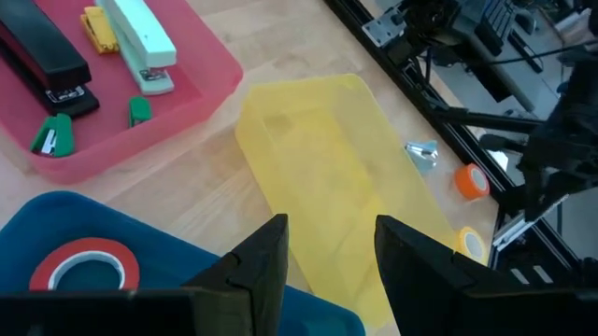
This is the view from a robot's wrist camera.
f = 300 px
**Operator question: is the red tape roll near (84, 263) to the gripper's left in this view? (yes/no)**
Yes

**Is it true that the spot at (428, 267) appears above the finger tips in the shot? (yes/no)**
No

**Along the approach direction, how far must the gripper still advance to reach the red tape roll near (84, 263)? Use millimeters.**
93

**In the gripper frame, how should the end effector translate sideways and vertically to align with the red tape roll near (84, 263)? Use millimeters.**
left: 176, down: 89

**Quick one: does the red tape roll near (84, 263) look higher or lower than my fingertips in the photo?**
Lower

